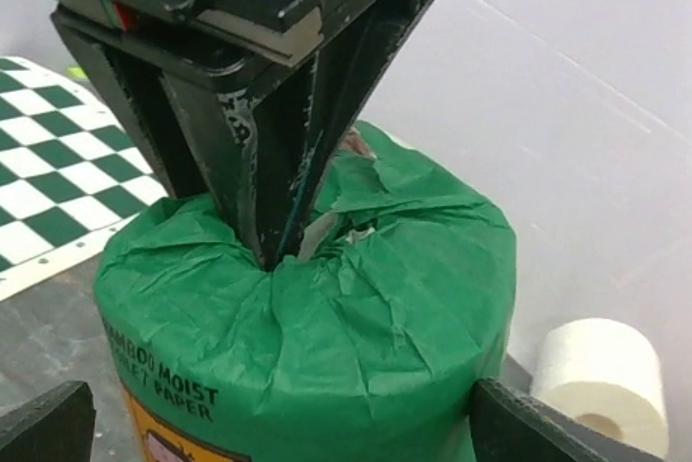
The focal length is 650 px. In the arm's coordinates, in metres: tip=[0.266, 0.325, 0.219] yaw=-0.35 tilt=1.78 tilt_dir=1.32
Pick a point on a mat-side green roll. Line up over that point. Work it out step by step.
Mat-side green roll: at (301, 369)
Where the gripper would land: (282, 392)
Offset right in the image ≈ -0.002 m
Offset up in the image ≈ -0.008 m (measured in the arm's xy plane; from this camera angle, the point appears above the landing spot)
Image right, in the arm's axes = (cos(yaw), sin(yaw)) = (cos(-0.35), sin(-0.35)) = (0.939, -0.343)
Image up, in the arm's axes = (-sin(yaw), cos(yaw)) = (0.343, 0.939)
Move = offset right · image right + offset up · image up = -0.002 · (0.939, -0.343) + (-0.008) · (0.343, 0.939) = (-0.005, -0.007) m
Target = tip + move = (0.266, 0.325) + (-0.005, -0.007) = (0.261, 0.318) m
Length of the move = √((-0.005)² + (-0.007)²) = 0.009 m
Lined up before moving (within 0.02 m)? 0.009 < 0.02, so yes
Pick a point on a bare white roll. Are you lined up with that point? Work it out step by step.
Bare white roll: at (597, 372)
Where the gripper would land: (282, 392)
Offset right in the image ≈ 0.302 m
Offset up in the image ≈ 0.251 m
Image right, in the arm's axes = (cos(yaw), sin(yaw)) = (cos(-0.35), sin(-0.35)) = (0.939, -0.343)
Image up, in the arm's axes = (-sin(yaw), cos(yaw)) = (0.343, 0.939)
Move = offset right · image right + offset up · image up = 0.302 · (0.939, -0.343) + 0.251 · (0.343, 0.939) = (0.370, 0.132) m
Target = tip + move = (0.266, 0.325) + (0.370, 0.132) = (0.636, 0.457) m
Length of the move = √(0.370² + 0.132²) = 0.393 m
Lined up (within 0.02 m)? 0.393 ≥ 0.02, so no
